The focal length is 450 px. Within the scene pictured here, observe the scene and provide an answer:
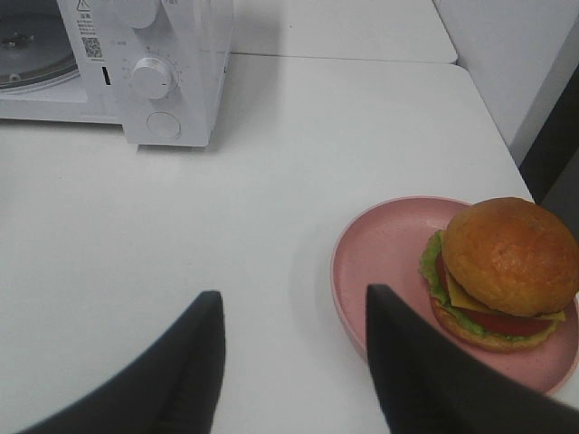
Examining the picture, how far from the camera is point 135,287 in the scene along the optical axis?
15.96 inches

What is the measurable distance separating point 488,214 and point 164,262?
284mm

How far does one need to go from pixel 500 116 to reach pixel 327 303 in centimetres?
36.5

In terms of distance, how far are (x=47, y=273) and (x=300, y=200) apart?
251mm

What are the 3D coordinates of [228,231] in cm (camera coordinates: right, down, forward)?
(-6.2, 3.2, 45.3)

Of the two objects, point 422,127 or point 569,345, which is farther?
point 422,127

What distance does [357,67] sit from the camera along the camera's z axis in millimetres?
676

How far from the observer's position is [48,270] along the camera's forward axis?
0.41 meters

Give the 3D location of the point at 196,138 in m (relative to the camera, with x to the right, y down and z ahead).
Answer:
(-0.104, -0.069, 0.508)

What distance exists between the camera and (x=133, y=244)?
437mm

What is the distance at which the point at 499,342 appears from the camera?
350 millimetres

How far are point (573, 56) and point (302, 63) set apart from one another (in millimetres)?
346

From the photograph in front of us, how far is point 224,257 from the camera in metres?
0.43

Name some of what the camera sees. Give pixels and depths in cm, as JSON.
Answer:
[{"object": "brown-bunned burger", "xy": [502, 271], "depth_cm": 32.1}, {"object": "round pink plate", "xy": [380, 262], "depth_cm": 42.4}]

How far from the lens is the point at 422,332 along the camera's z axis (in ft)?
0.30

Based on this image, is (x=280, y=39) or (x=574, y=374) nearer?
(x=574, y=374)

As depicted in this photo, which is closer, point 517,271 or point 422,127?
point 517,271

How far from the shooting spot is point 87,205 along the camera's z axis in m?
0.47
